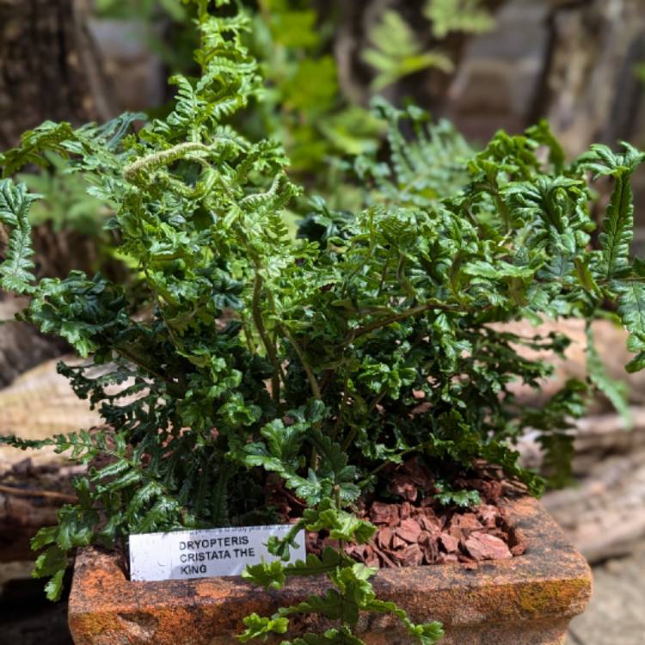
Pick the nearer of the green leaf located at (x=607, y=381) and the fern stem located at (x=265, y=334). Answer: The fern stem.
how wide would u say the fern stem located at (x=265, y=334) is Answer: 0.3cm.
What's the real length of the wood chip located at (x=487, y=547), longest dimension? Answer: 2.4cm.
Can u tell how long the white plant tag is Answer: 8.4cm.
